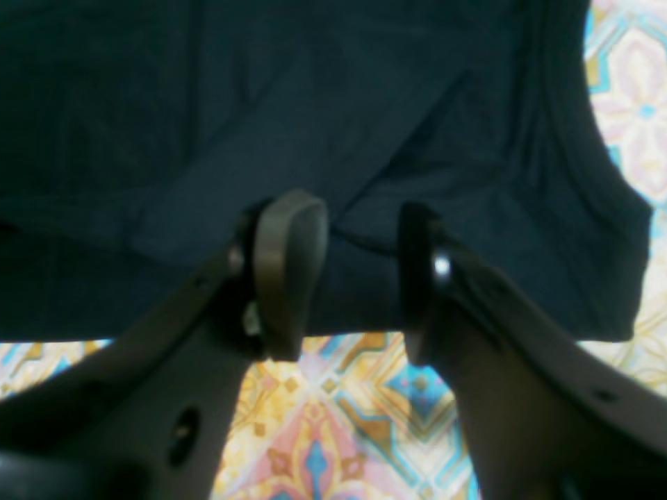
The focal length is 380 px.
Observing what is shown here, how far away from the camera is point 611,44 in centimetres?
19.8

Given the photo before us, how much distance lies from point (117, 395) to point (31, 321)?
28.8 centimetres

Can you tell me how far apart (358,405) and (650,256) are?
0.546ft

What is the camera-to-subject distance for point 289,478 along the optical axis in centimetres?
21.4

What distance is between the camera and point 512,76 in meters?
0.210

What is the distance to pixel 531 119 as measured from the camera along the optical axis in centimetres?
20.5

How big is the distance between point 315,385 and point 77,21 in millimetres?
331

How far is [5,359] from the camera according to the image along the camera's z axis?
28.5 cm

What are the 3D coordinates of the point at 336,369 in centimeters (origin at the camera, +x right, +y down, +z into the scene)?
(0.2, 6.7, 21.5)

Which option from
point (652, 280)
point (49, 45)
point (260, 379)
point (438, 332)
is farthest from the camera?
point (49, 45)

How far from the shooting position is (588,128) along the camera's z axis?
19.6 centimetres

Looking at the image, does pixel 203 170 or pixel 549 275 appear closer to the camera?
pixel 549 275

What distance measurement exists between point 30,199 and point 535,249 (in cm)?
34.6

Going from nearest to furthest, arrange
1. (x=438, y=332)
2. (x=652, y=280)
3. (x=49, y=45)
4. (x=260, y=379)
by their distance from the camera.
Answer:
(x=438, y=332)
(x=652, y=280)
(x=260, y=379)
(x=49, y=45)

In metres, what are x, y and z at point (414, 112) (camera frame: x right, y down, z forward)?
(0.048, -0.081, 0.223)

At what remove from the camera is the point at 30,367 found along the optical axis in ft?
0.916

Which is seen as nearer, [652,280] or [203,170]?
[652,280]

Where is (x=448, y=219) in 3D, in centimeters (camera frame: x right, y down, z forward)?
(6.4, -1.7, 21.0)

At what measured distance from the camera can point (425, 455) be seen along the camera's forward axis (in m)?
0.197

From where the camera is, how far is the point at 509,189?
0.203m

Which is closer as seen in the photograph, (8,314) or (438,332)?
(438,332)

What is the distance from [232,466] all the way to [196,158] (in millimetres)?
194

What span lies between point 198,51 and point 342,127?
12.5 cm
